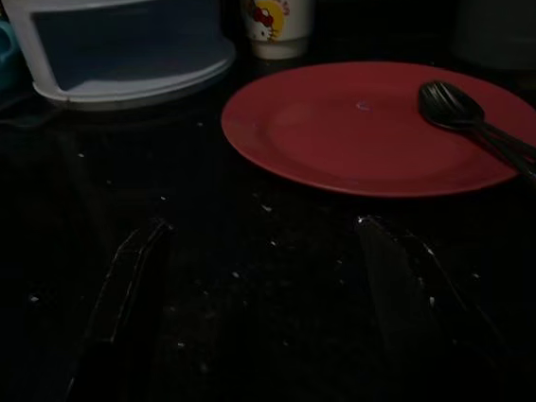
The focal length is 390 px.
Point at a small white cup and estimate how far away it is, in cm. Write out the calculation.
Location: (277, 5)
Edges: (243, 17), (312, 17)
Apparent span = 312 − 243 = 69 px
Actual span ≈ 8.0 cm
Distance from the camera = focal length × actual span / apparent span = 390 × 8.0 / 69 = 45.2 cm
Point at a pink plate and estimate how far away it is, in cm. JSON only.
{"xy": [340, 127], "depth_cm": 30.8}
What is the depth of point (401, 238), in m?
0.088
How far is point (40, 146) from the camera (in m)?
0.334
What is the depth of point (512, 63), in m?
0.376
